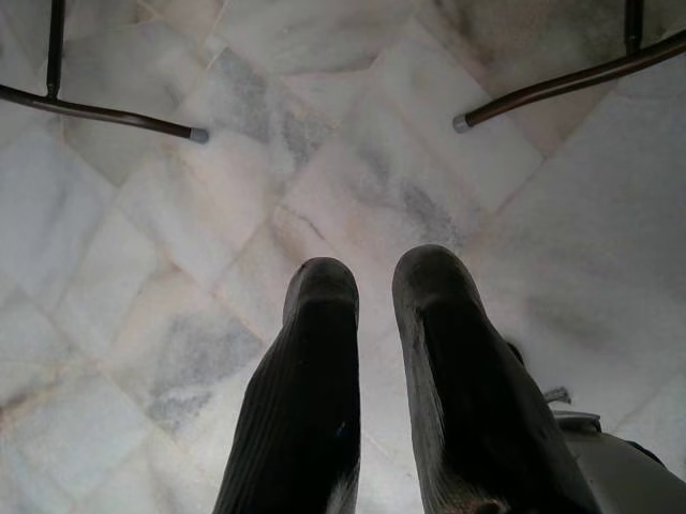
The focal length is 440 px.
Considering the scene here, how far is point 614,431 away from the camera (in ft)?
1.99

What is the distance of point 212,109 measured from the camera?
30.49 inches

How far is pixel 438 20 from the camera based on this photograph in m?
0.68

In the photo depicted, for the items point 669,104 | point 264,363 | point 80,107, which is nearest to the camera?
point 264,363

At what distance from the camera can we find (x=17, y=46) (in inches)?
35.57

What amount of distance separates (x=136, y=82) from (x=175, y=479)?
0.74 m

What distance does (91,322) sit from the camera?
0.82 m

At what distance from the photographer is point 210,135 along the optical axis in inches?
30.41

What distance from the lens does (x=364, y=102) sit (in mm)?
705

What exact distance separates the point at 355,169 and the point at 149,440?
23.73 inches

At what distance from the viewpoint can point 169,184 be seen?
2.587 ft

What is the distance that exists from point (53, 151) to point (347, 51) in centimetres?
62.6

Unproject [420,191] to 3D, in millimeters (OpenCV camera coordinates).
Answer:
(112, -104, 678)

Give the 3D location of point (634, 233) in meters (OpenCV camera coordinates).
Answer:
(0.400, -0.034, 0.608)

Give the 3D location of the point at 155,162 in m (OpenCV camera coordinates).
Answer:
(-0.356, -0.178, 0.801)

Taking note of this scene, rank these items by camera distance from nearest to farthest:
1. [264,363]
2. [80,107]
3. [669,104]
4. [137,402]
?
1. [264,363]
2. [669,104]
3. [80,107]
4. [137,402]

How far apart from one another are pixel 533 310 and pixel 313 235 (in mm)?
355

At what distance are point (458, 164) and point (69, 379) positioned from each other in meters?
0.81

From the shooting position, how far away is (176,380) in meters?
0.77

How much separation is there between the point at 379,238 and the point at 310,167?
0.547 ft

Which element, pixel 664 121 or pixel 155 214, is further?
pixel 155 214

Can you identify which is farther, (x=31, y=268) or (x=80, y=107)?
(x=31, y=268)
